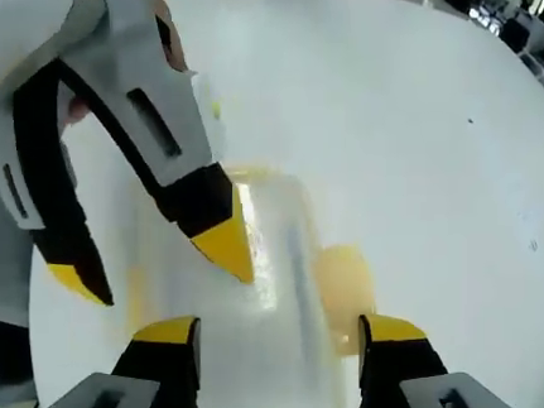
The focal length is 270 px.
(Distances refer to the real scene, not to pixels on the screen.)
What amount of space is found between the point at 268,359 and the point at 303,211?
13.2cm

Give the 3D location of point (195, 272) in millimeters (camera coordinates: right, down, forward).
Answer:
(-64, 57, 213)

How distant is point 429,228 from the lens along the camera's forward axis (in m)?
0.237

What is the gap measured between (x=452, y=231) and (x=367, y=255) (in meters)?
0.108

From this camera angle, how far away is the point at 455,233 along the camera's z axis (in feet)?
0.773

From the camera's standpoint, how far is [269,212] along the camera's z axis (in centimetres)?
23.8

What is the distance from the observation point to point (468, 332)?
0.190 meters

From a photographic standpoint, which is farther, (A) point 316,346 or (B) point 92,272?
(A) point 316,346

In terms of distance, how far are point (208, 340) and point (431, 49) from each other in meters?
0.593

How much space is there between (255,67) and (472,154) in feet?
1.054

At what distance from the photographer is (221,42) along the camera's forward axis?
35.3 centimetres

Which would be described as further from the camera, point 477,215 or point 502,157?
point 502,157

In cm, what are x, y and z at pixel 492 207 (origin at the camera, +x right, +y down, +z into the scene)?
(27.6, 0.9, 25.2)

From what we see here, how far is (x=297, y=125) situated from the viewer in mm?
281

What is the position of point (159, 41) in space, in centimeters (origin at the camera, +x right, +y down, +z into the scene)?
(-3.3, -4.6, 6.1)

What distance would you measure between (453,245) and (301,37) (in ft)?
1.218

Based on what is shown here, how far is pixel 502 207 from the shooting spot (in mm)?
252

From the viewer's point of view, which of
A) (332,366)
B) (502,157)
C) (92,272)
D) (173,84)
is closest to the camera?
(173,84)

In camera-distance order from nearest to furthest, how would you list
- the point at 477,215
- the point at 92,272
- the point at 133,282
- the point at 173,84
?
the point at 173,84, the point at 92,272, the point at 133,282, the point at 477,215

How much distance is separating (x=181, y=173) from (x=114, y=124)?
27 millimetres

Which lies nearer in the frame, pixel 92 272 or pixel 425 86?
pixel 92 272

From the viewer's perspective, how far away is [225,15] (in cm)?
39.9

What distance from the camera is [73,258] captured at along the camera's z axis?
0.331 ft
